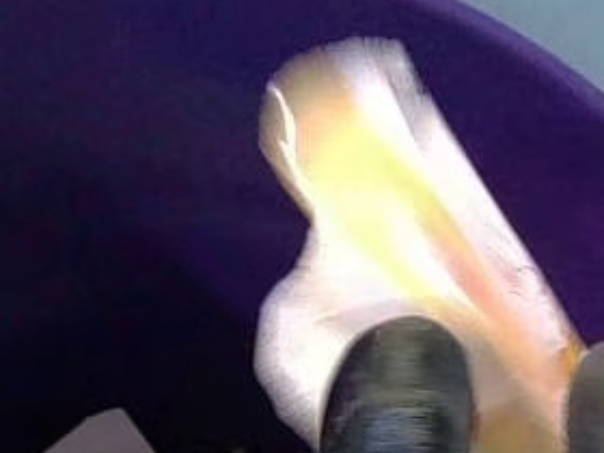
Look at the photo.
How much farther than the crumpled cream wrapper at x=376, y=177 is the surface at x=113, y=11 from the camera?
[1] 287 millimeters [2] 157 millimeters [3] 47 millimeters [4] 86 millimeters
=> [4] 86 millimeters
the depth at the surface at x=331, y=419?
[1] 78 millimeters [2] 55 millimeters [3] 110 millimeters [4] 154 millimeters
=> [1] 78 millimeters
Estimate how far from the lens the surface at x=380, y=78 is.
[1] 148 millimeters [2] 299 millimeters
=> [1] 148 millimeters
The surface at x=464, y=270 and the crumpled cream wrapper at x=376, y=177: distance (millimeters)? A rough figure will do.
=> 21 millimeters
